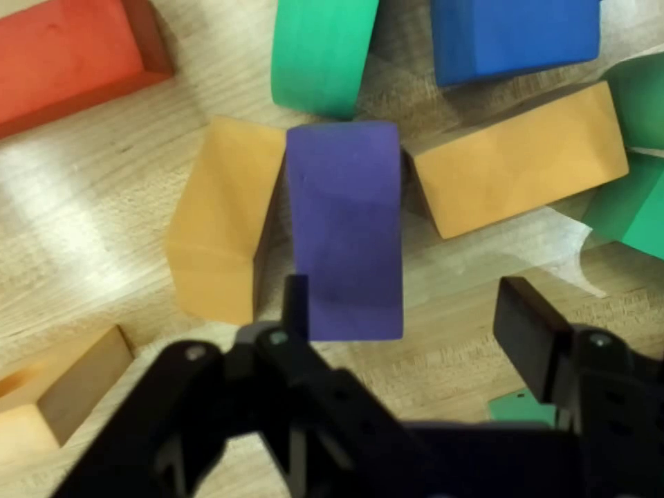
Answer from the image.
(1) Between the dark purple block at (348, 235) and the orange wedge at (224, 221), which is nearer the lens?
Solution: The dark purple block
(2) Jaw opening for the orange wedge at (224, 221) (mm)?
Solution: 39 millimetres
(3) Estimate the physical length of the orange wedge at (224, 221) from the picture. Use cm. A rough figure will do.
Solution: 10 centimetres
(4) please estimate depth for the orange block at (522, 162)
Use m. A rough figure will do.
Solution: 0.20 metres
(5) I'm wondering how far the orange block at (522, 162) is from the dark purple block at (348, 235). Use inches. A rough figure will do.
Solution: 3 inches
